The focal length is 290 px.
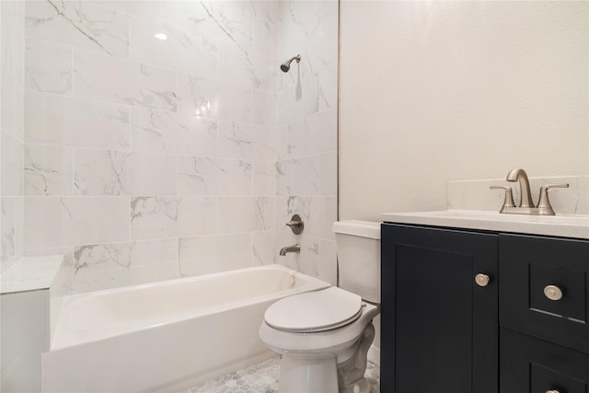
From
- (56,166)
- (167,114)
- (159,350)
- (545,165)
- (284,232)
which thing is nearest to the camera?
(545,165)

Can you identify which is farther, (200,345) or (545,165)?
(200,345)

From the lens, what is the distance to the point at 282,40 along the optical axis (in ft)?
7.96

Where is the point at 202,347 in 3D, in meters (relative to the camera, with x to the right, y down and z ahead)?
(-0.46, 0.77, 1.47)

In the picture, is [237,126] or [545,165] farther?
[237,126]

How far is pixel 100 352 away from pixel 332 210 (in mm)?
1408

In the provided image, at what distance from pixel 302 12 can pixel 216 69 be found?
30.8 inches

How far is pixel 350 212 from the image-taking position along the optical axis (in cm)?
183

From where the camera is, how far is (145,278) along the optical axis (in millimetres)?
1943

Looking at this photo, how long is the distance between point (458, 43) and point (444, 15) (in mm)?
167

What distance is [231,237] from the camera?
2.27m

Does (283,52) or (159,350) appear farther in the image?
(283,52)

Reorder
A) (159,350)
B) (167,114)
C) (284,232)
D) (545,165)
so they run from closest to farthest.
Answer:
(545,165)
(159,350)
(167,114)
(284,232)

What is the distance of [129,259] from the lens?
1898 mm

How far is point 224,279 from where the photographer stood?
6.97 feet

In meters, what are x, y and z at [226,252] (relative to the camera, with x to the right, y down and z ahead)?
(-0.52, 0.43, 2.25)

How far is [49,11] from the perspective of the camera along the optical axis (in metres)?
1.67

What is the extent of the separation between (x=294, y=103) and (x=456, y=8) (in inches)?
48.3

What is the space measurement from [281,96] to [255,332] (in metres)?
1.80

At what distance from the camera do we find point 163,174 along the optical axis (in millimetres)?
2006

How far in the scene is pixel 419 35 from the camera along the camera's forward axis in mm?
1437

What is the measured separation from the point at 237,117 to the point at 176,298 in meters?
1.40

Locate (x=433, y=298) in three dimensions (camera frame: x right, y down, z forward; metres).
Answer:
(0.44, 0.32, 0.91)
